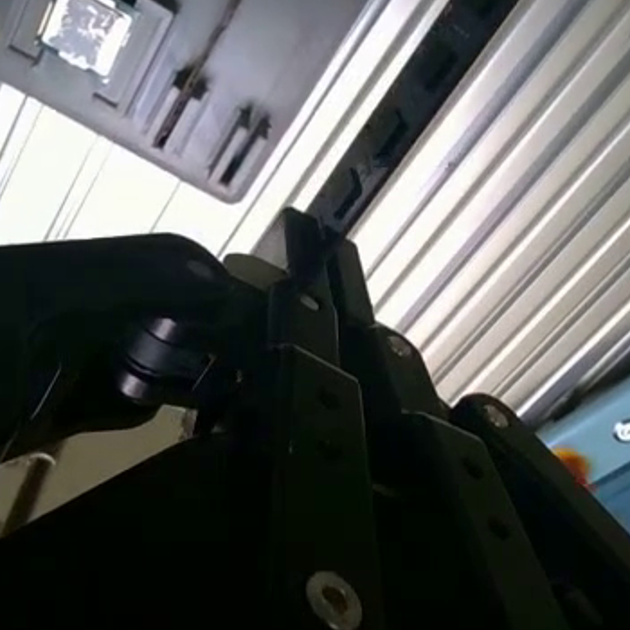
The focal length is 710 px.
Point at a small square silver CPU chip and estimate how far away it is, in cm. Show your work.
Pixel: (89, 22)
Edge pixels: (50, 11), (125, 46)
Apparent size = sqrt((125 - 50)**2 + (46 - 11)**2) = 83 px
Physical size ~ 3.6 cm
Distance from the camera = focal length * physical size / apparent size = 710 * 3.6 / 83 = 30.8 cm
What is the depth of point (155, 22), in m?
0.32
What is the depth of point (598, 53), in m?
0.34
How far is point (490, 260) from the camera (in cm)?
39.4
